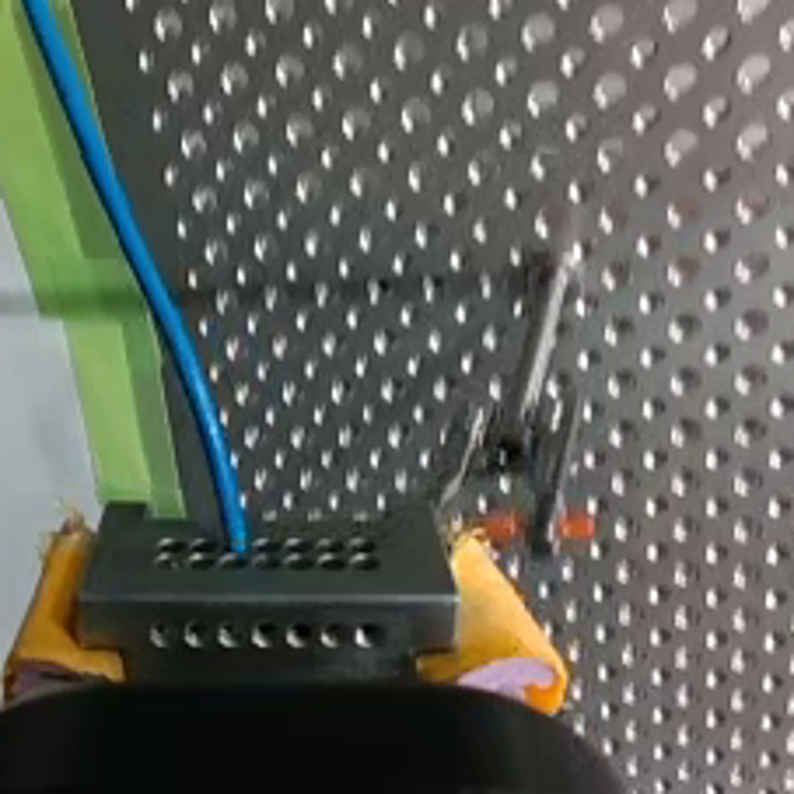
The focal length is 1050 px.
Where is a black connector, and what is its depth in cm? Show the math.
Pixel: (267, 568)
Endpoints: (82, 592), (456, 592)
Span in the image = 456 - 82 = 374 px
Actual span ≈ 4.0 cm
Depth = focal length · actual span / span in the image = 1050 · 4.0 / 374 = 11.2 cm
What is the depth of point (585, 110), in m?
0.33
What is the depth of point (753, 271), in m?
0.34
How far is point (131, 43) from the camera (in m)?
0.36
